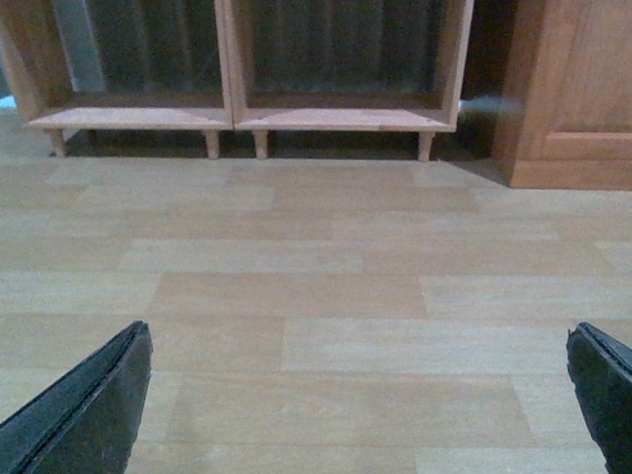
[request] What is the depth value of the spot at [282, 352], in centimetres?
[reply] about 81.9 centimetres
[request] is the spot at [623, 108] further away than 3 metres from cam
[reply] no
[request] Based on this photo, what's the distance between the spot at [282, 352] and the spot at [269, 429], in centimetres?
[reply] about 14.3 centimetres
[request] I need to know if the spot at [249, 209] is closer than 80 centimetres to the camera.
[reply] no
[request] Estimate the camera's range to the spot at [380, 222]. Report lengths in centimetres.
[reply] about 113.0 centimetres
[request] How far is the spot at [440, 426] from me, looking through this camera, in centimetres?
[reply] about 70.2 centimetres
